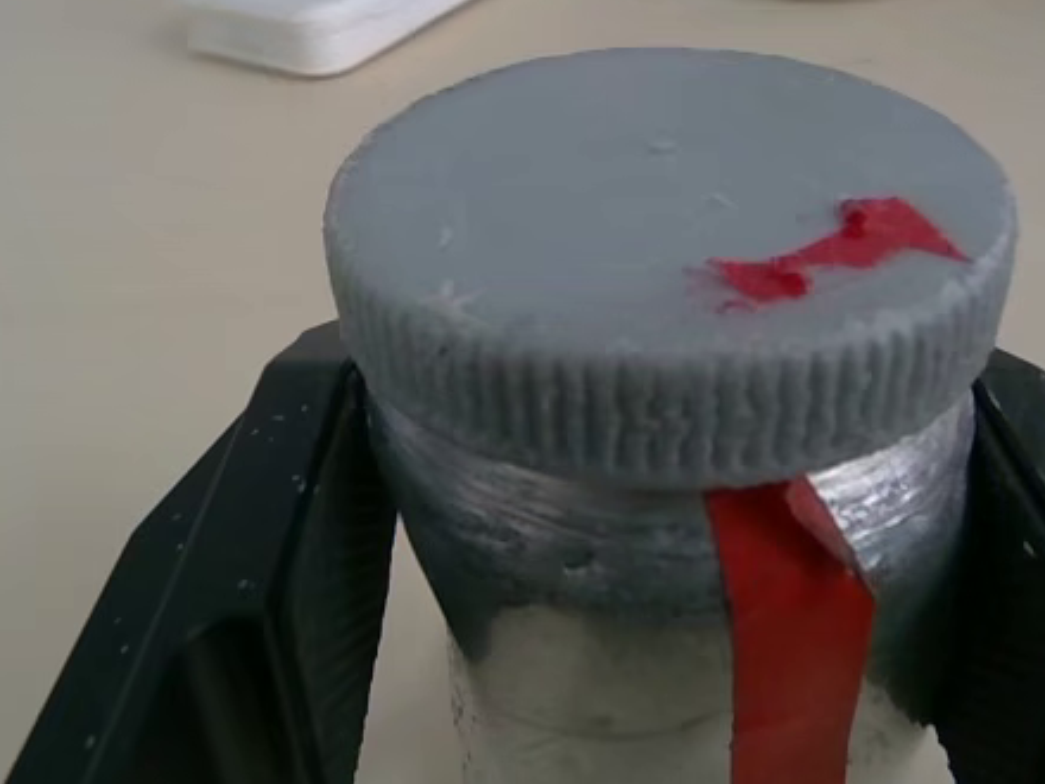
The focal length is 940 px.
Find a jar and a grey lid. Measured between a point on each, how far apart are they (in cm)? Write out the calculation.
Jar: at (606, 393), depth ≈ 5.4 cm
Grey lid: at (528, 229), depth ≈ 6.3 cm
Gap in the image plane ≈ 1.1 cm
Depth gap = 6.3 − 5.4 = 0.9 cm
Total distance = √(gap in the image plane² + depth gap²) = √(1.1² + 0.9²) = 1.4 cm
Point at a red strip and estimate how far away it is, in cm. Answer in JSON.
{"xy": [801, 609], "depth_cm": 6.0}
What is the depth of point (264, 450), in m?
0.07
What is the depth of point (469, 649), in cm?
7.3
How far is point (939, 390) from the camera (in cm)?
5.9
